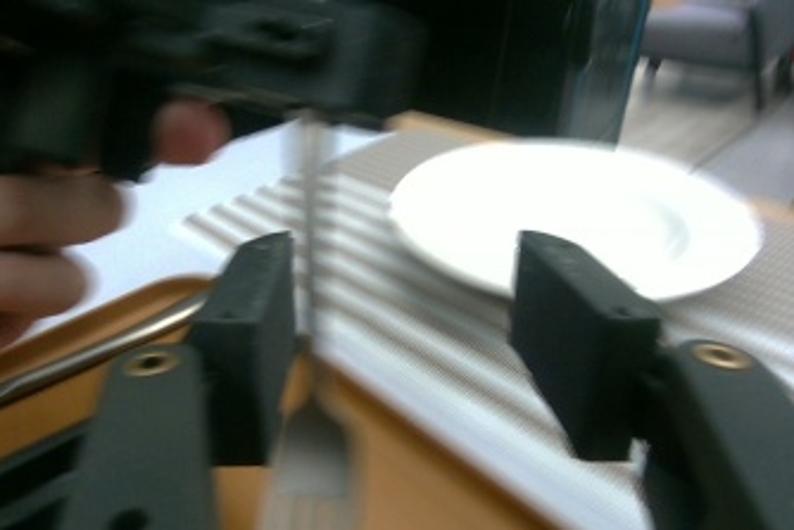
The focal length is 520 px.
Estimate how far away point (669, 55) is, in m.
2.592
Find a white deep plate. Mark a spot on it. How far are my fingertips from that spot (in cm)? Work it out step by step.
Where the fingertips would meet: pixel (408, 315), depth ≈ 11.2 cm
White deep plate: pixel (664, 224), depth ≈ 32.9 cm
Forward = object depth − fingertip depth = 32.9 − 11.2 = 21.7 cm
Right of the fingertips ≈ 18.1 cm
Down from the fingertips ≈ -4.5 cm
Straight-line distance = √(forward² + right² + down²) = √(21.7² + 18.1² + (-4.5)²) = 28.6 cm
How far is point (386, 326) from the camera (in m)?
0.286
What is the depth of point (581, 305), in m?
0.080
